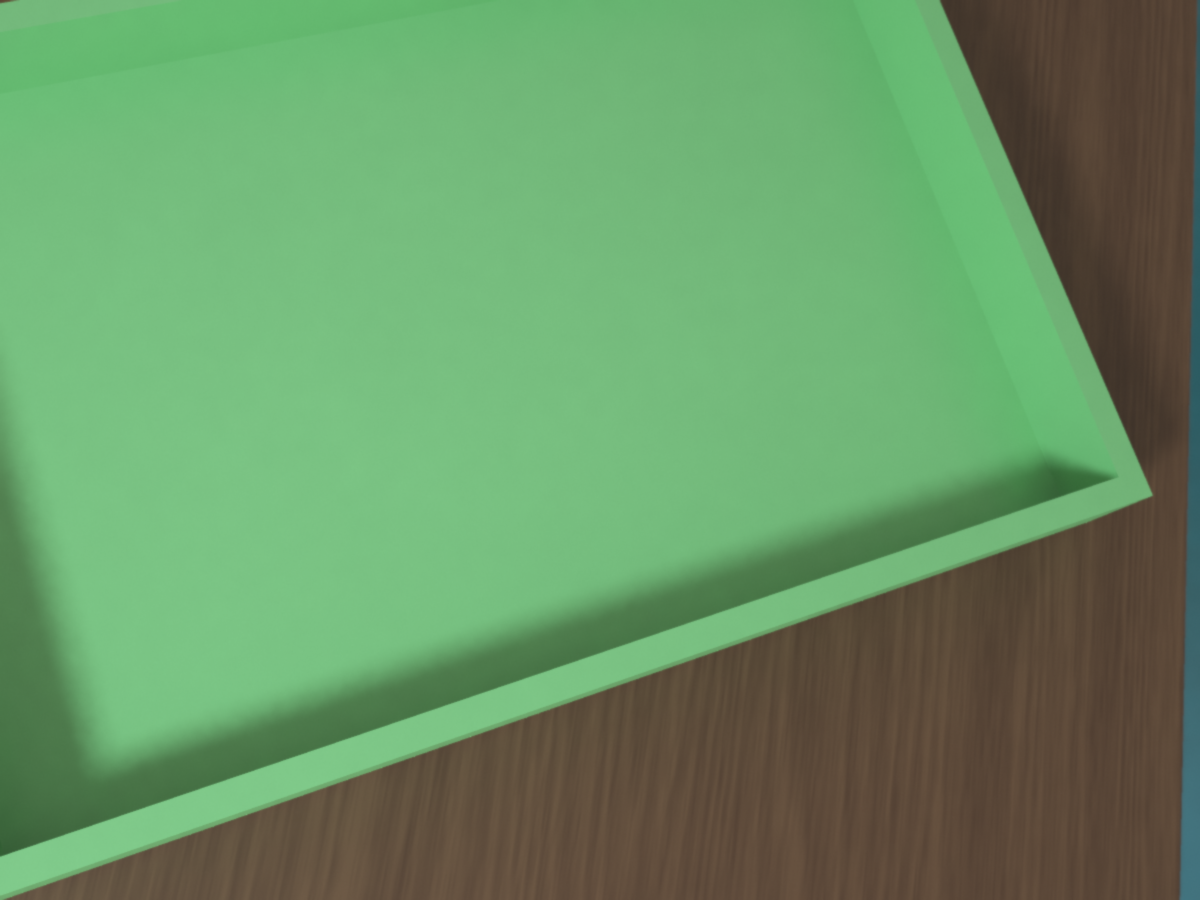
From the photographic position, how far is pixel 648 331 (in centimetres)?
38.6

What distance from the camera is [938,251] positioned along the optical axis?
413 millimetres

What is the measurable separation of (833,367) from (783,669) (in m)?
0.083

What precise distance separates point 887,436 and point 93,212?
21.3 centimetres

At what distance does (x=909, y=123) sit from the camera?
420mm

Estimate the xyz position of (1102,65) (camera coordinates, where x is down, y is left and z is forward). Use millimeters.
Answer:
(-119, -155, 450)

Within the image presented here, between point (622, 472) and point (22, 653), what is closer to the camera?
point (22, 653)

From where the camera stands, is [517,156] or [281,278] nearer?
[281,278]

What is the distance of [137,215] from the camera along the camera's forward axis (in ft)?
1.187

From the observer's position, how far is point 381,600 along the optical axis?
35.0 cm

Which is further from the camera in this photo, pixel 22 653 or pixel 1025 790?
pixel 1025 790

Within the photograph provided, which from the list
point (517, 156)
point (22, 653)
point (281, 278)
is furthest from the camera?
point (517, 156)

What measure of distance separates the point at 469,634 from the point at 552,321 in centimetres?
8.5

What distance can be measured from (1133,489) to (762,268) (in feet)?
0.371

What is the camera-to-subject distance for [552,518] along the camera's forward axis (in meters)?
0.366

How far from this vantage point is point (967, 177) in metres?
0.401

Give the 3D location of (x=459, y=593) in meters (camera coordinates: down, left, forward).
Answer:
(0.035, 0.034, 0.355)

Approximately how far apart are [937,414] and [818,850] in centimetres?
12.1

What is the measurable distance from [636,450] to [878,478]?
0.220 ft

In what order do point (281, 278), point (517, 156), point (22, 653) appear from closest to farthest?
point (22, 653)
point (281, 278)
point (517, 156)

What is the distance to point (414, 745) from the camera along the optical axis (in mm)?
316

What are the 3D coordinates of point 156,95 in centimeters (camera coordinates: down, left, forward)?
(-9.0, 11.3, 37.1)

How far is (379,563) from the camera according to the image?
1.156 feet
